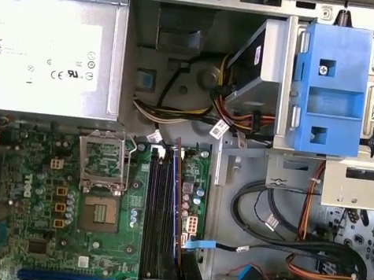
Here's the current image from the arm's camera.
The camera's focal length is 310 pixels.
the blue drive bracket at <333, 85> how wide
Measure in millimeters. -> I'd put it at 46 mm.
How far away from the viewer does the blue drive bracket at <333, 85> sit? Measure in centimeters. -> Estimated at 19.9 cm.
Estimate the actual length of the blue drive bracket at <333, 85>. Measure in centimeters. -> Roughly 8.2 cm at its longest.
